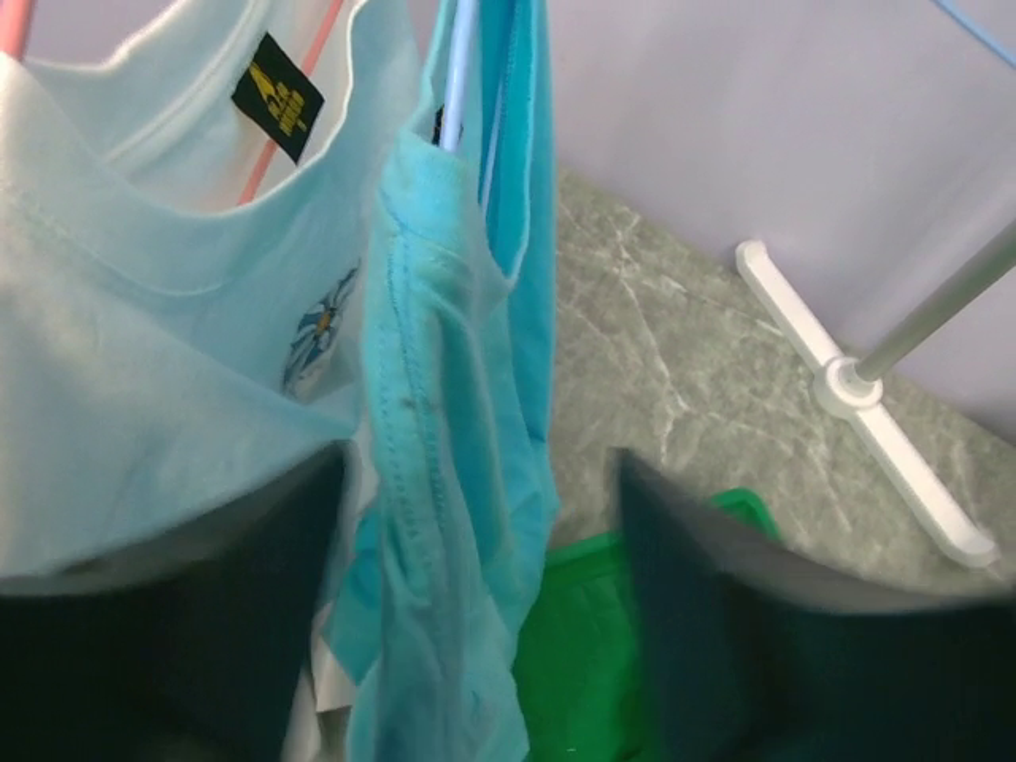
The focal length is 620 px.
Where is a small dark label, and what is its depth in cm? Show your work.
Location: (273, 94)
Edges: (248, 66), (311, 126)
Size in pixels = √((311 − 248)² + (126 − 66)²) = 87 px
True size ≈ 3.1 cm
Depth = focal length × true size / size in pixels = 620 × 3.1 / 87 = 22.1 cm
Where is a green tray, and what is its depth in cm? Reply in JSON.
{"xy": [577, 662], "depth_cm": 46.4}
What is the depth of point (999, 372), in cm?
59.9
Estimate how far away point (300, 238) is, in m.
0.274
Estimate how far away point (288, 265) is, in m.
0.274
